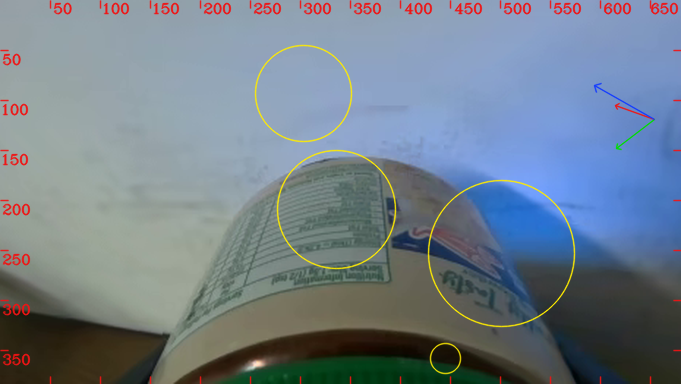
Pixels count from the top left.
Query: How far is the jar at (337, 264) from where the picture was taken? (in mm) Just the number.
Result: 67
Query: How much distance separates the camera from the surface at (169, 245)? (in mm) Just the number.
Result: 242
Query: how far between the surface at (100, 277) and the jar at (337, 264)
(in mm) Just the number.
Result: 297
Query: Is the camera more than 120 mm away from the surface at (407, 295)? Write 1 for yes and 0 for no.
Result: 0
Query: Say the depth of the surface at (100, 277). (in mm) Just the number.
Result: 314
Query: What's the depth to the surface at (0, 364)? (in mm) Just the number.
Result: 407
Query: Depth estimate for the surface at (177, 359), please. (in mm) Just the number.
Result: 65
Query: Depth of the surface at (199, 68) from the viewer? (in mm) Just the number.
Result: 143
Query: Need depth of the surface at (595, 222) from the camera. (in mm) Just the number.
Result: 139
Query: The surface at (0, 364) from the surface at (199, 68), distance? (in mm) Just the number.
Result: 410
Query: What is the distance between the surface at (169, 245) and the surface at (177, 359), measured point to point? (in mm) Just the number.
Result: 189
